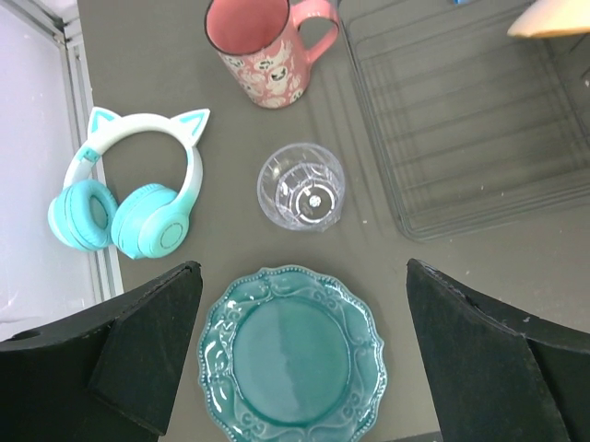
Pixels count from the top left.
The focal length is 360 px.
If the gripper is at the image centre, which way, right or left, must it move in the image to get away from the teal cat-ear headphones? right
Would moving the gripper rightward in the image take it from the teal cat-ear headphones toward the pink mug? yes
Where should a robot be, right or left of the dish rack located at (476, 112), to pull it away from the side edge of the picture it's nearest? left
